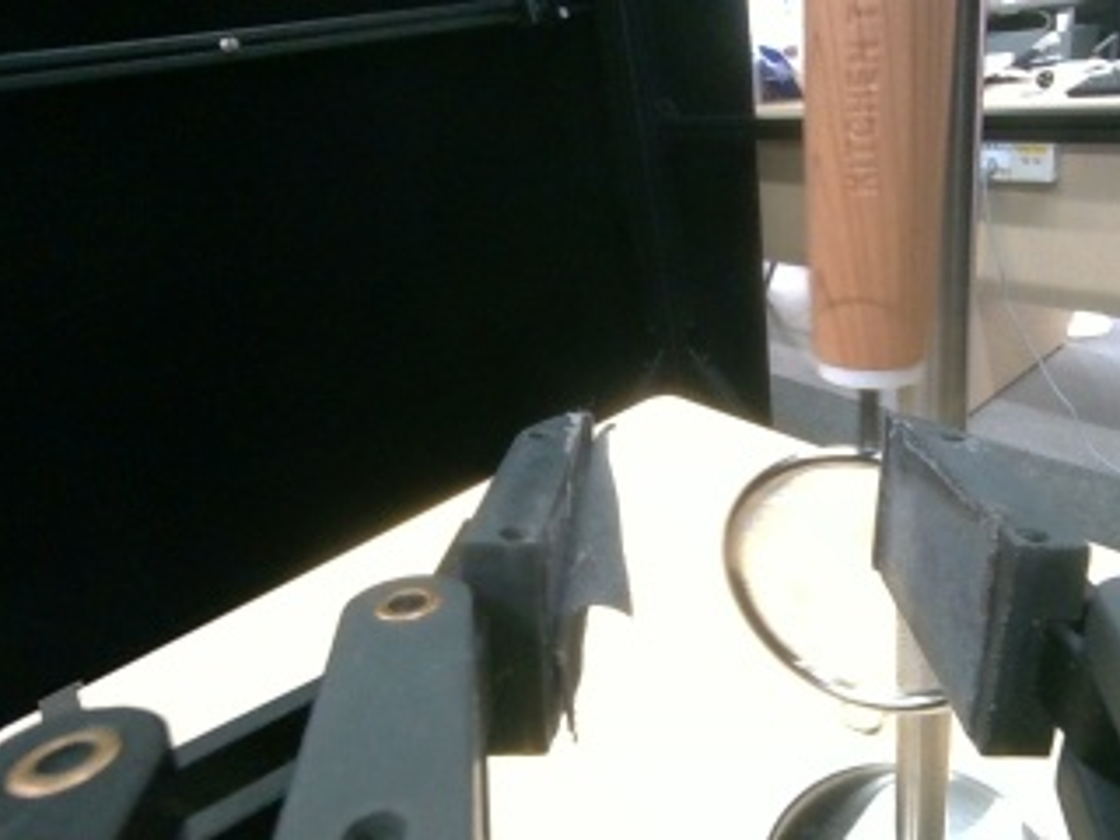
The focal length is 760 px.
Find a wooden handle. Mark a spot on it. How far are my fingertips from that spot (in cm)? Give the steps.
Where the fingertips would meet: pixel (727, 463), depth ~ 11.2 cm
Wooden handle: pixel (883, 43), depth ~ 11.7 cm
Forward = object depth - fingertip depth = 11.7 - 11.2 = 0.5 cm
Right of the fingertips ~ 2.5 cm
Down from the fingertips ~ -6.5 cm
Straight-line distance = sqrt(forward**2 + right**2 + down**2) = sqrt(0.5**2 + 2.5**2 + (-6.5)**2) = 7.0 cm
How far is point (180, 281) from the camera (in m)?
1.032
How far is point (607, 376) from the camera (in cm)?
153.6
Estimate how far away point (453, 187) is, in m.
1.243
